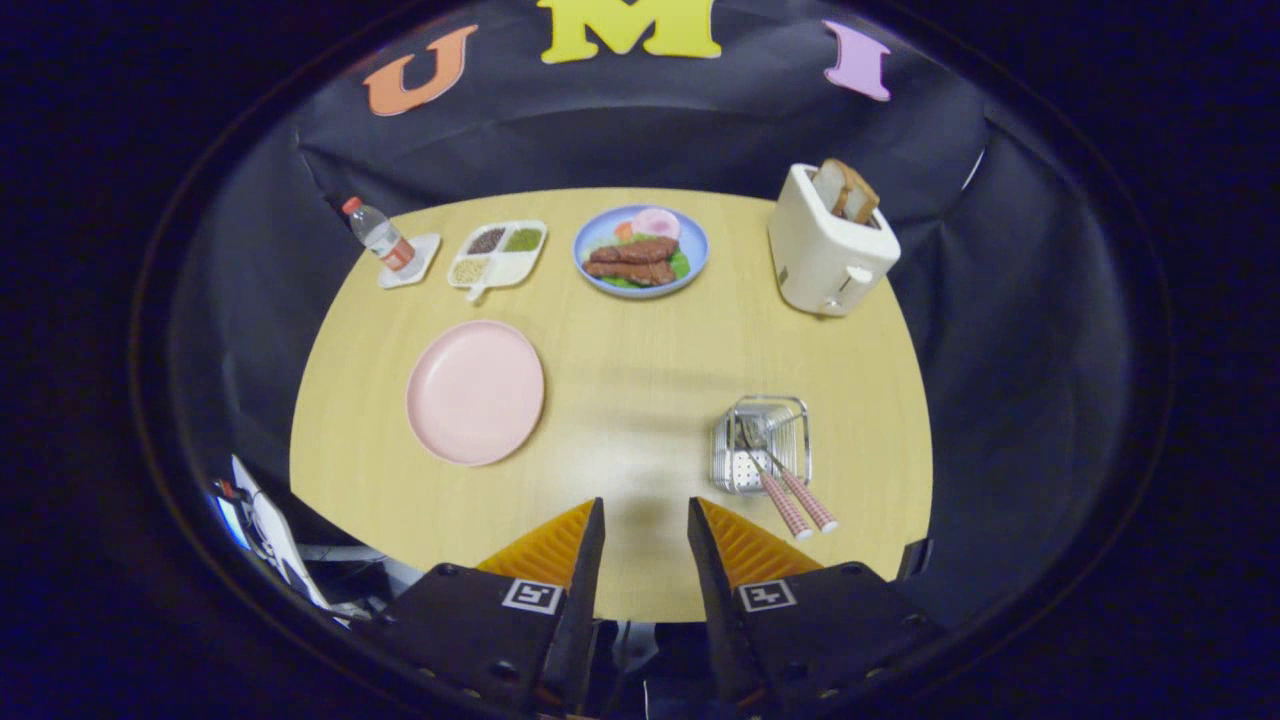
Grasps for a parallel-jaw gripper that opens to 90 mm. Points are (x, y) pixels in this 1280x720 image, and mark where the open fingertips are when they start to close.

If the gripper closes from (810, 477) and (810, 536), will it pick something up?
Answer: Yes

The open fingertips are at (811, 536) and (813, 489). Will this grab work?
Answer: Yes

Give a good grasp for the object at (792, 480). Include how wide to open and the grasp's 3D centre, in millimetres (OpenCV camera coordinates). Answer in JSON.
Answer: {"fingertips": [[802, 535], [815, 478]], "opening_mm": 50, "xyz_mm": [115, 115, 189]}

